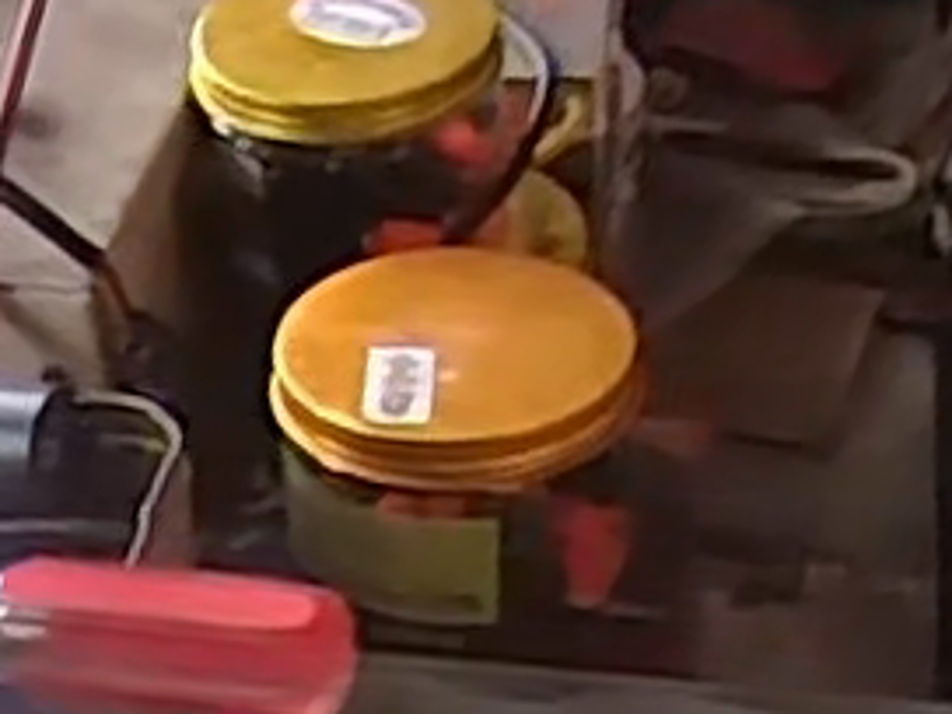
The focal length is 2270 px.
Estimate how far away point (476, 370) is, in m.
0.523
